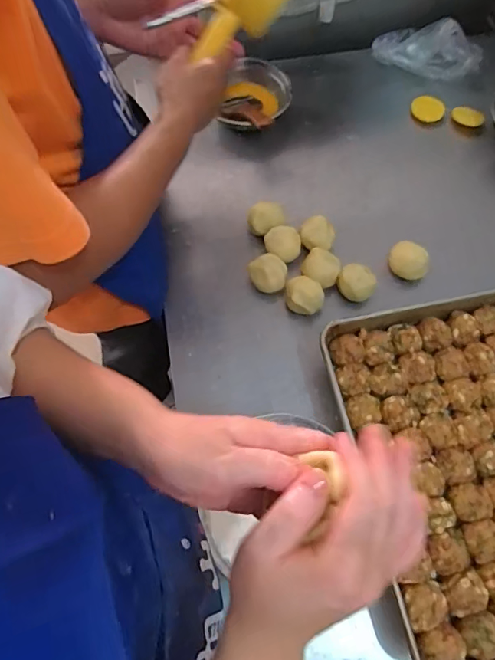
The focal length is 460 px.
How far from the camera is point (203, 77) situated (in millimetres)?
543

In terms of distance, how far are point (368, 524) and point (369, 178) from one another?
2.122 feet

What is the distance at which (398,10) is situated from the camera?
2.988 feet

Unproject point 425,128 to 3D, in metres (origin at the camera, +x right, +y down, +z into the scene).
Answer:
(0.331, -0.373, 0.808)

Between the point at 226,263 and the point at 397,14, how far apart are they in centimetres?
68.9

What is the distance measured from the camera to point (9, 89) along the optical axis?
0.35 meters

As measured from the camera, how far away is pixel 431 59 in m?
0.84

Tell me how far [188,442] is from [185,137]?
1.223 ft

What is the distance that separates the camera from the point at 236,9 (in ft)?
1.80

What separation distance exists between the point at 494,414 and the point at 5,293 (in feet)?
1.79

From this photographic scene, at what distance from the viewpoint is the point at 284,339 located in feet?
2.14

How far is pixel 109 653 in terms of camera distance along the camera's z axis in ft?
0.74

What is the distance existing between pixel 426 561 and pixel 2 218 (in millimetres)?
513

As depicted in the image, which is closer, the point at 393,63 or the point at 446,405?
the point at 446,405

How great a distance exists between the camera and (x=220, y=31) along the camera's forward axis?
557 mm

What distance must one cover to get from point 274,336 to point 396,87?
56.0cm

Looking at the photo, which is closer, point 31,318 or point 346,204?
point 31,318

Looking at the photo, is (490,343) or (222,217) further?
(222,217)

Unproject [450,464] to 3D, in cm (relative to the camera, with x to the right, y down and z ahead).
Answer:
(24.2, 15.7, 53.3)

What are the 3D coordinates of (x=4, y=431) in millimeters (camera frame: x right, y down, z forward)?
(-115, 48, 234)

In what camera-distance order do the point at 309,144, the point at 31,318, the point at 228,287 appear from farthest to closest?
the point at 309,144 → the point at 228,287 → the point at 31,318

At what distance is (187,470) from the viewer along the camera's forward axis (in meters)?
0.28

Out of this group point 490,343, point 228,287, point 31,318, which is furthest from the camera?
point 228,287
